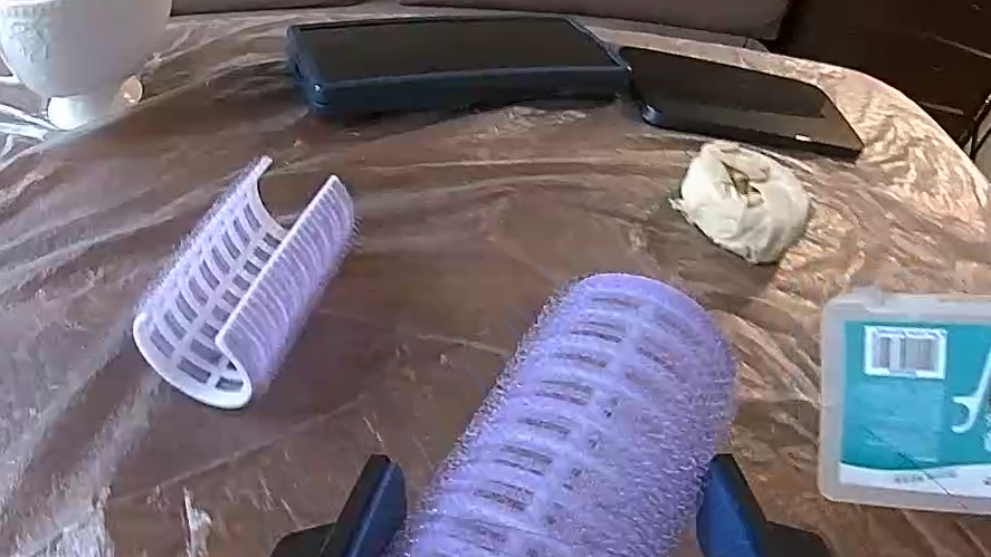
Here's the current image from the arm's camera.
The black phone at (735, 112) reaches the blue-cased tablet at (451, 63) after moving, by the camera's directions, 5.5 inches left, 0.2 inches up and 2.1 inches back.
In image terms, the vertical direction the blue-cased tablet must move to reach the crumpled tissue ball is down.
Sliding the crumpled tissue ball over to the white teacup would move it in the image in this vertical direction: up.
Sliding the black phone over to the purple hair roller would move it in the image in this vertical direction: down.
